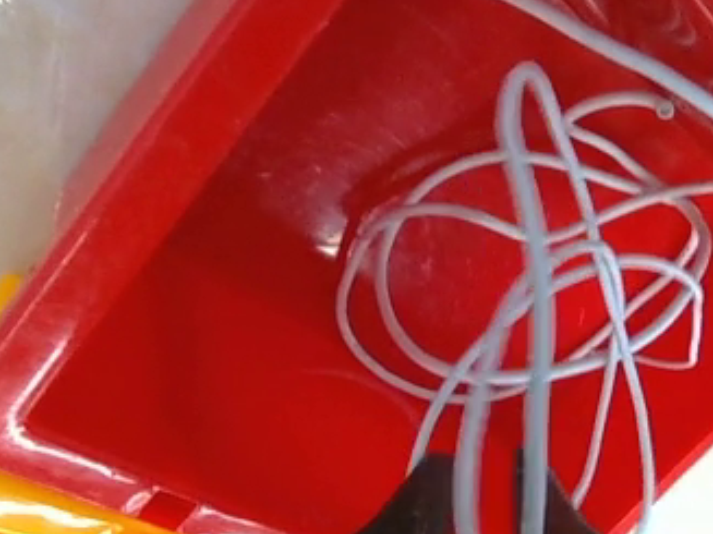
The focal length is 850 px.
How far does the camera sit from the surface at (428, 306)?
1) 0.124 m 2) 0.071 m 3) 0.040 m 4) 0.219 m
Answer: 4)
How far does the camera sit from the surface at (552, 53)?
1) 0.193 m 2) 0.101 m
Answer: 1)
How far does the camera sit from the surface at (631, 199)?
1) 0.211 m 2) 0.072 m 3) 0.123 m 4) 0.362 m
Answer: 1)
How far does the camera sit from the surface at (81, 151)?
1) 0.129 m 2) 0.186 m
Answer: 2)
